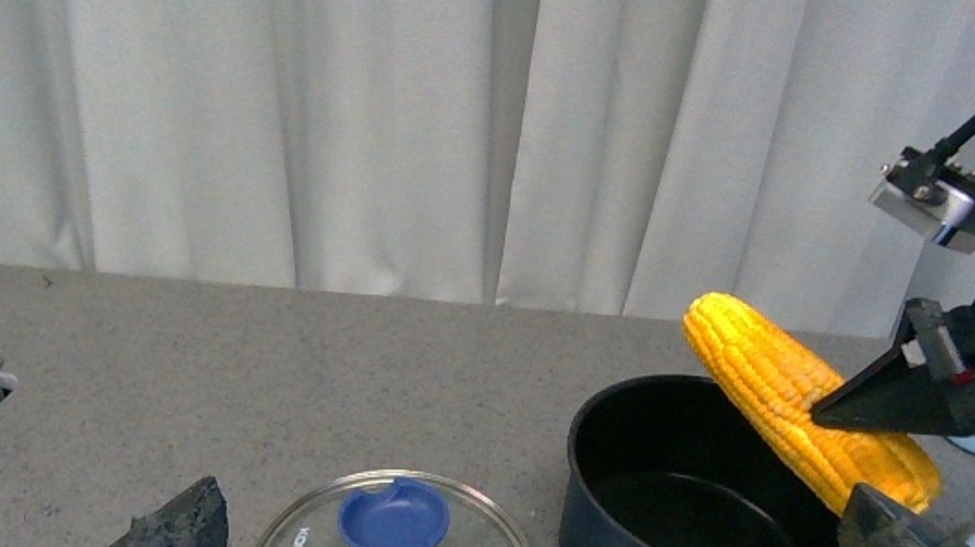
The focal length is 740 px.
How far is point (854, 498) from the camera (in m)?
0.098
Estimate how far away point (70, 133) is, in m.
0.667
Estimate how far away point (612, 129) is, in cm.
62.3
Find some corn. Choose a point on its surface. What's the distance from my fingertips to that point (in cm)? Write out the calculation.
Where the fingertips would meet: pixel (534, 504), depth ≈ 10.2 cm
Corn: pixel (775, 378), depth ≈ 36.0 cm
Ahead = object depth - fingertip depth = 36.0 - 10.2 = 25.8 cm
Right of the fingertips ≈ 14.5 cm
Down from the fingertips ≈ -1.5 cm
Straight-line distance = √(ahead² + right² + down²) = √(25.8² + 14.5² + (-1.5)²) = 29.6 cm
